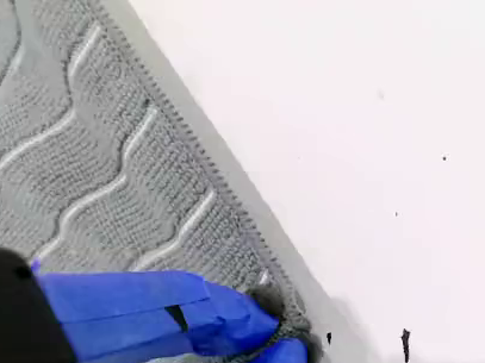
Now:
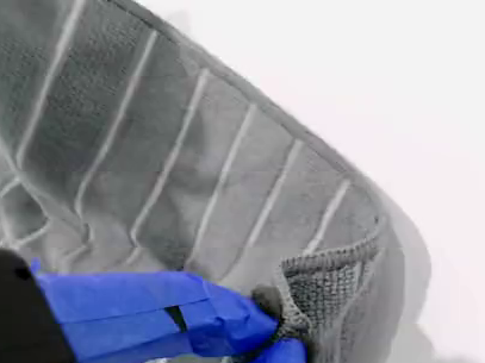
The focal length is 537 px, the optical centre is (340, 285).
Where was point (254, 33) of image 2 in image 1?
out of view
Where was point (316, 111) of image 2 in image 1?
out of view
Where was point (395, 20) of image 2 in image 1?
out of view
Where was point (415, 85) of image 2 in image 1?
out of view
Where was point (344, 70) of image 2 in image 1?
out of view
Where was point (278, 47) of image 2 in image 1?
out of view
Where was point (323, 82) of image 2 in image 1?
out of view
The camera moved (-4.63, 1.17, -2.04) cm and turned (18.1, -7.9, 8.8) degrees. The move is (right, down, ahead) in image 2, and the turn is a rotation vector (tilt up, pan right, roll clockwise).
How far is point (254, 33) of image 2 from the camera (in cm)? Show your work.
Match in image 1: out of view, so can't triangulate
Depth by eye ≈ 19.5 cm
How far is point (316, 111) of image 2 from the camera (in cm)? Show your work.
Match in image 1: out of view, so can't triangulate
Depth by eye ≈ 18.4 cm
